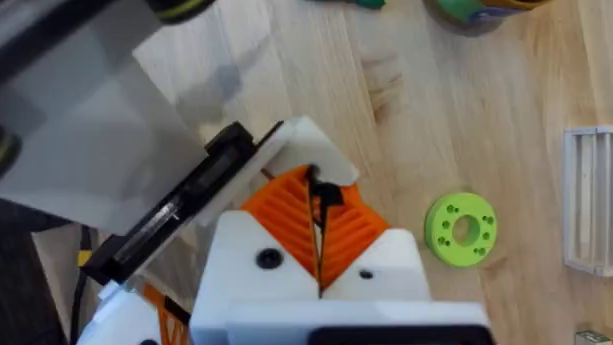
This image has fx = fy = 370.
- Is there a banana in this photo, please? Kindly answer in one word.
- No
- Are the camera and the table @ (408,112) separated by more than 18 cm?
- yes
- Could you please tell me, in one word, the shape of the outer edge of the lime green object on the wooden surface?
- Round
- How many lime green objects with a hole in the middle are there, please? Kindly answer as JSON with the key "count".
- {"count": 1}
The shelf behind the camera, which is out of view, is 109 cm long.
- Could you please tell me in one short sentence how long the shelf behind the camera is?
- The shelf is 109 cm long.
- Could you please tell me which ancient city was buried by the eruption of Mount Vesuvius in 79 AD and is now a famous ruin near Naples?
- Pompeii, in Italy
